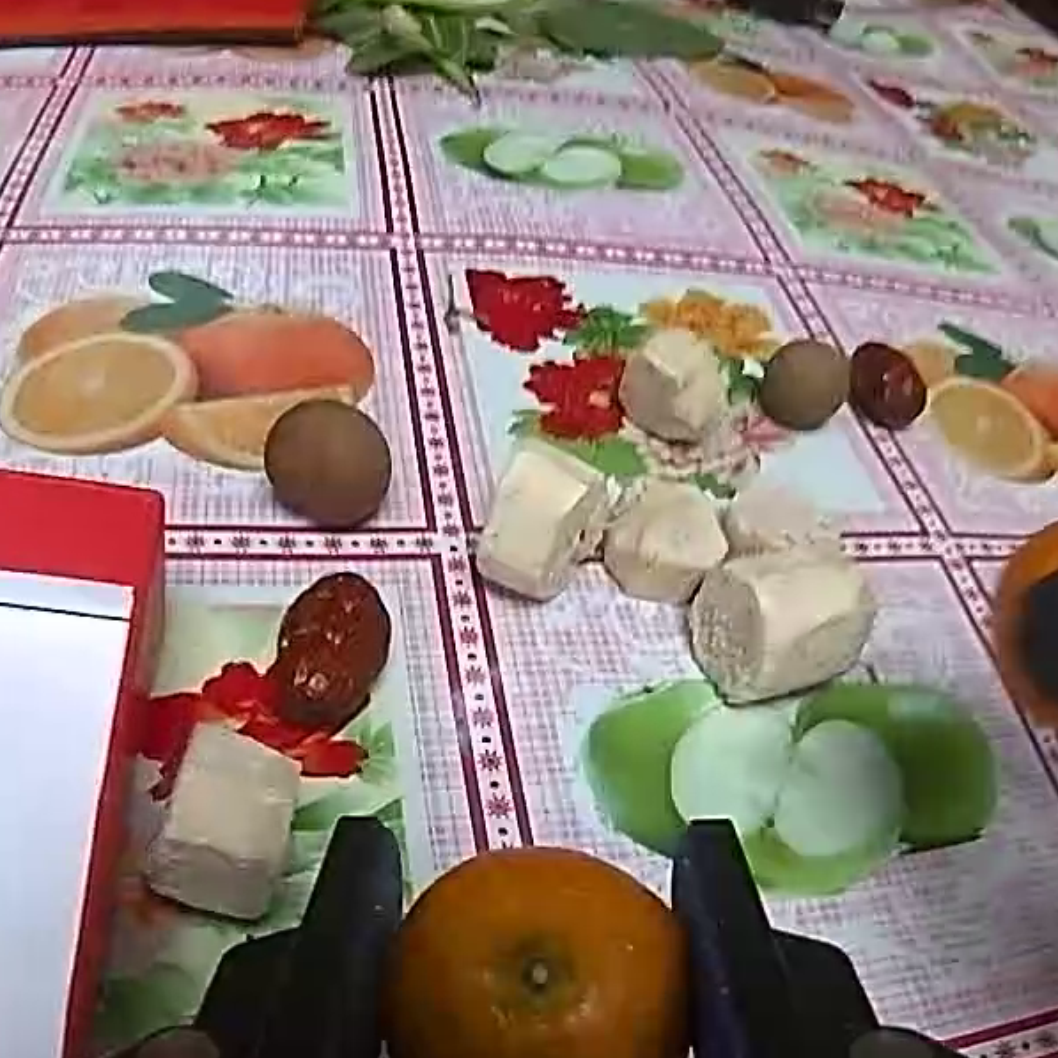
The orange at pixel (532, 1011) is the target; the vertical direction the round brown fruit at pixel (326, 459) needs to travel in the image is down.
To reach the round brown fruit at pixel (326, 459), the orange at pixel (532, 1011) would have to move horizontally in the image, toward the left.
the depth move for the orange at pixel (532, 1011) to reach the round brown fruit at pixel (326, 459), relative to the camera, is farther
